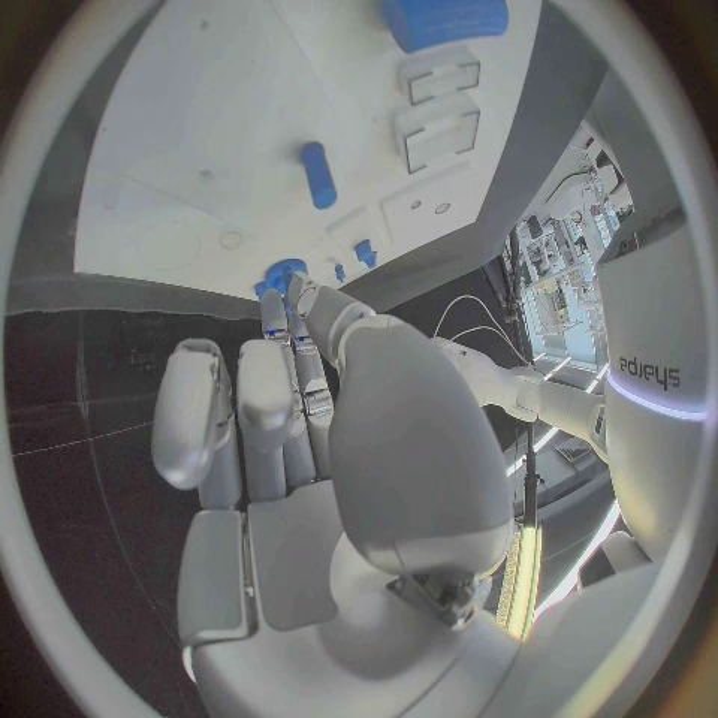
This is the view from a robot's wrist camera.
Query: Which sits in front relative to the camera, the spot at column 431, row 256 or the spot at column 513, row 289?
Result: The spot at column 431, row 256.
Query: how far between the spot at column 290, row 228 and the spot at column 418, row 186
Result: 5.8 inches.
Query: Let me know whether the spot at column 427, row 264 is farther from the camera than 30 inches.
Result: No.
Query: Report the depth value at the spot at column 418, row 186.
Result: 7.4 inches.
